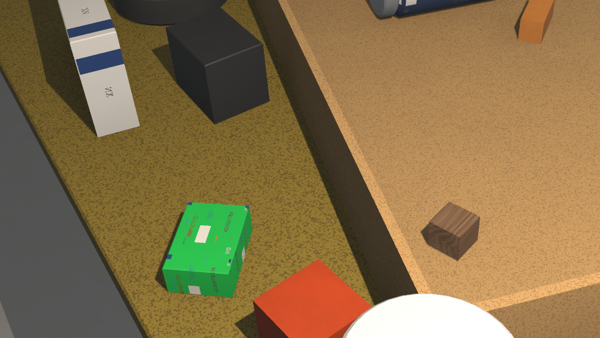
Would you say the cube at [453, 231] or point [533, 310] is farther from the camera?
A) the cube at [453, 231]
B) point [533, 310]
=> A
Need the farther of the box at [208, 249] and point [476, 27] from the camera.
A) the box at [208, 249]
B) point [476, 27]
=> B
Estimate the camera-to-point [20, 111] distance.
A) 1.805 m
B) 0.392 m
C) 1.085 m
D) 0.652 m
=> A
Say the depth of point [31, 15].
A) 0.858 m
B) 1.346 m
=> A
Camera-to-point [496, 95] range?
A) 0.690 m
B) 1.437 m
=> A
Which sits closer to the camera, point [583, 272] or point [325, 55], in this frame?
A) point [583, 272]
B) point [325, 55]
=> A
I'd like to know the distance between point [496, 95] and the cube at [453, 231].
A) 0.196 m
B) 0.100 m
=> A
